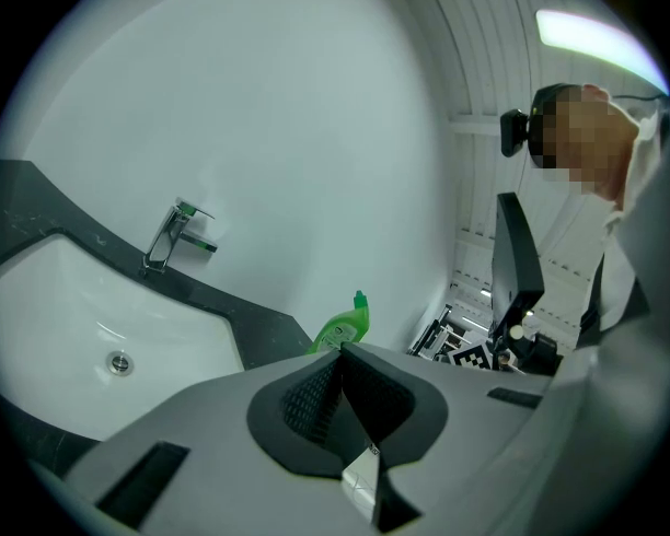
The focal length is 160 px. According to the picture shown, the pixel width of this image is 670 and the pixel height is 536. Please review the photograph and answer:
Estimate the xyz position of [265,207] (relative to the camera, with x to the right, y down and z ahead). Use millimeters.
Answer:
(-200, -174, 439)

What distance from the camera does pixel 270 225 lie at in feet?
1.550

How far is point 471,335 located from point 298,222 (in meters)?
6.220

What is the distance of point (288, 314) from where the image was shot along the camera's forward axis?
0.646m

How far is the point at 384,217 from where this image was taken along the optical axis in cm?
81.7

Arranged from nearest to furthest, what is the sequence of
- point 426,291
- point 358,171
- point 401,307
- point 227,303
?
point 227,303 → point 358,171 → point 401,307 → point 426,291

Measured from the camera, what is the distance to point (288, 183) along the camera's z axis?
0.451m

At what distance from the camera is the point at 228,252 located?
0.419 m

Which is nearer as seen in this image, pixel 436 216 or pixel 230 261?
pixel 230 261

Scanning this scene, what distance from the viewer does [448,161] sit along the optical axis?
1.110 m

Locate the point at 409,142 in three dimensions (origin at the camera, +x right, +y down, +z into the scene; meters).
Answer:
(0.406, -0.685, 0.720)

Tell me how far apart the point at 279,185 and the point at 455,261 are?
3.750 meters

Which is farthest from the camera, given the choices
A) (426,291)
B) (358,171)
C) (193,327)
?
(426,291)

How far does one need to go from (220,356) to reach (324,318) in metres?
0.590

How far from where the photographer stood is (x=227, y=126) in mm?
282

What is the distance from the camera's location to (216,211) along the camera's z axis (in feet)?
1.180

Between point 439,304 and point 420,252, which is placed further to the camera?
point 439,304

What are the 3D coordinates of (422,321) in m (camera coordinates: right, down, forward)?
(1.550, 0.960, 2.680)

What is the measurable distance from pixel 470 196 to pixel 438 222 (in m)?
0.821

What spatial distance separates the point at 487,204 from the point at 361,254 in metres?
1.976

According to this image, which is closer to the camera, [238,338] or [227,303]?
[238,338]

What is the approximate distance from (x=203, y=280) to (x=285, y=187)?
0.357m

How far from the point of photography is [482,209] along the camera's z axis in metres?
1.612
